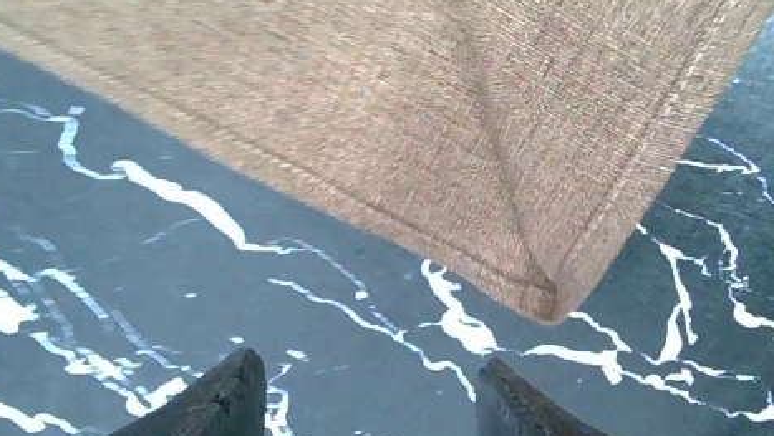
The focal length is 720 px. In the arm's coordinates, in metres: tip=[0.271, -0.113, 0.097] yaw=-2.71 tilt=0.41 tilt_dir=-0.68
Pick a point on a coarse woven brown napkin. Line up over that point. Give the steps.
Coarse woven brown napkin: pixel (441, 47)
Going straight down, the gripper lands at: (421, 208)
Offset right in the picture ≈ 0.005 m
Offset up in the picture ≈ 0.048 m
Picture right, in the arm's axes = (cos(yaw), sin(yaw)) = (cos(-2.71), sin(-2.71)) = (-0.908, -0.418)
Picture up, in the arm's axes = (-sin(yaw), cos(yaw)) = (0.418, -0.908)
Move = offset right × picture right + offset up × picture up = 0.005 × (-0.908, -0.418) + 0.048 × (0.418, -0.908) = (0.016, -0.046) m
New position = tip + move = (0.271, -0.113) + (0.016, -0.046) = (0.287, -0.159) m
Distance to move = √(0.016² + (-0.046)²) = 0.049 m
Lined up before the move (within 0.02 m)? 0.049 ≥ 0.02, so no
